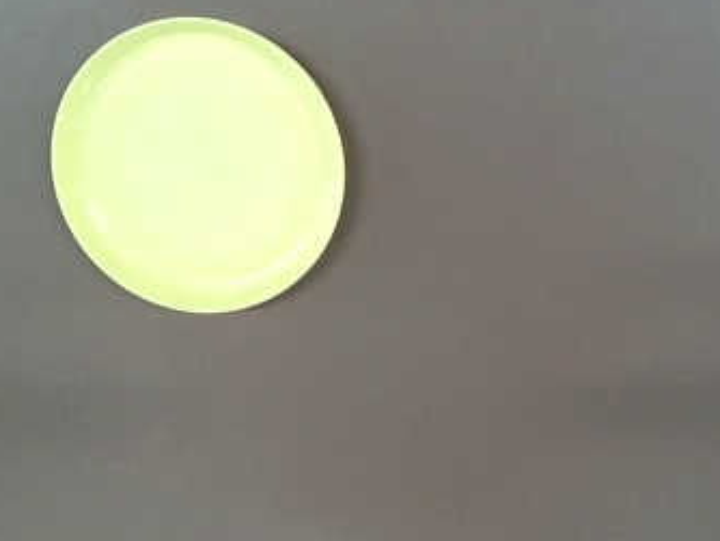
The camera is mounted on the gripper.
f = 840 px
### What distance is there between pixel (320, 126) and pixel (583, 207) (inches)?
7.0 in.

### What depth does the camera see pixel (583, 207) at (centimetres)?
54.5 cm.

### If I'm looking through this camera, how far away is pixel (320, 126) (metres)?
0.536 m.

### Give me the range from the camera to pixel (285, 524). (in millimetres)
612 mm.

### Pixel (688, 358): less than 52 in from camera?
Yep.

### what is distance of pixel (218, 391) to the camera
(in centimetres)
59.1 cm.

